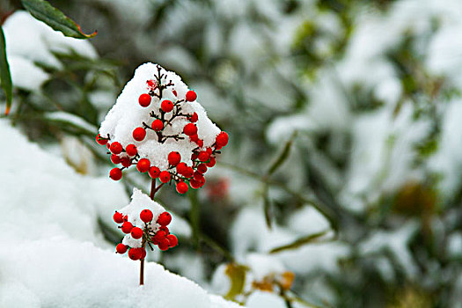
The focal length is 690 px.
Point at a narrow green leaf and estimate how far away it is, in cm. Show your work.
Pixel: (299, 242)
Edge pixels: (269, 253), (328, 231)
Size in the image = sqrt((328 - 269)^2 + (253 - 231)^2) = 63 px
Real size: about 5.7 cm
Distance = focal length * real size / size in the image = 690 * 5.7 / 63 = 62.4 cm
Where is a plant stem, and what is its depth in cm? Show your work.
Pixel: (144, 240)
Edge pixels: (140, 284), (154, 179)
Size in the image = sqrt((154 - 140)^2 + (284 - 179)^2) = 106 px
Real size: about 5.9 cm
Distance = focal length * real size / size in the image = 690 * 5.9 / 106 = 38.4 cm
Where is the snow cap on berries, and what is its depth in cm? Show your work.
Pixel: (141, 115)
Edge pixels: (117, 100), (214, 142)
Size in the image = sqrt((214 - 117)^2 + (142 - 100)^2) = 106 px
Real size: about 5.9 cm
Distance = focal length * real size / size in the image = 690 * 5.9 / 106 = 38.4 cm
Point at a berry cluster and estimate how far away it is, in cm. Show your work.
Pixel: (161, 134)
Edge pixels: (147, 81), (194, 188)
Size in the image = sqrt((194 - 147)^2 + (188 - 81)^2) = 117 px
Real size: about 6.5 cm
Distance = focal length * real size / size in the image = 690 * 6.5 / 117 = 38.3 cm
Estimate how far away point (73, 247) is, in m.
0.426
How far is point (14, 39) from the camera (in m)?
0.640
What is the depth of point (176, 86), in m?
0.394
